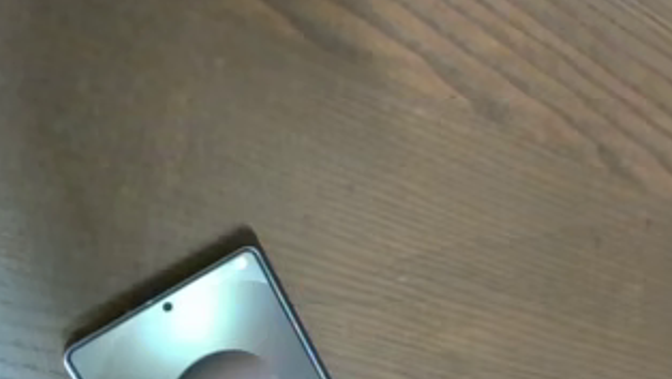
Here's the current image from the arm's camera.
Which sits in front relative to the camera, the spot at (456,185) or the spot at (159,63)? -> The spot at (159,63) is the nearer one.
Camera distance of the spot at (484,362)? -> 32.2 cm from the camera.
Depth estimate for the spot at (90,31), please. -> 25.3 cm or so.
